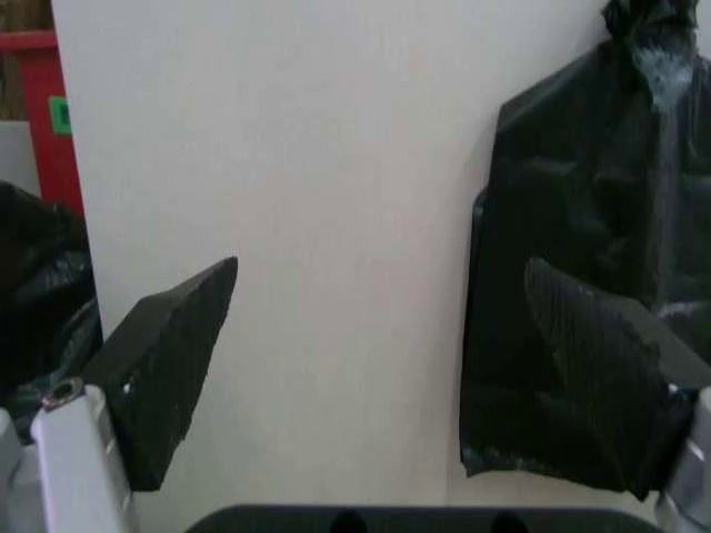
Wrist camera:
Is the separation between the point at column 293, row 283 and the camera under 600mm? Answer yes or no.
Yes.
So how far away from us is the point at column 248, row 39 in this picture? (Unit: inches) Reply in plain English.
The estimated depth of the point at column 248, row 39 from the camera is 14.8in.
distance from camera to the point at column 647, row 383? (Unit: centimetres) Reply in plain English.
From the lens, the point at column 647, row 383 is about 7.5cm away.
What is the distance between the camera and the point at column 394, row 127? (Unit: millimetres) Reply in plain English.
In this image, the depth of the point at column 394, row 127 is roughly 396mm.
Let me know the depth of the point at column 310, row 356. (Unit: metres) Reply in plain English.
Relative to the camera, the point at column 310, row 356 sits at a depth of 0.452m.
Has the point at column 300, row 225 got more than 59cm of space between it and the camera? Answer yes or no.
No.
